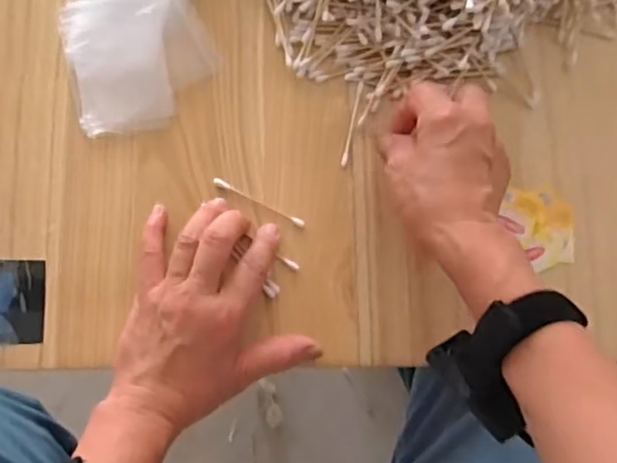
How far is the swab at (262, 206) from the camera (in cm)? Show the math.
Edges: (212, 181), (305, 228)
True size ≈ 7.8 cm
Size in the image = √((305 - 212)² + (228 - 181)²) = 104 px
Focal length ≈ 640 px
Distance from the camera = focal length · true size / size in the image = 640 · 7.8 / 104 = 48.0 cm
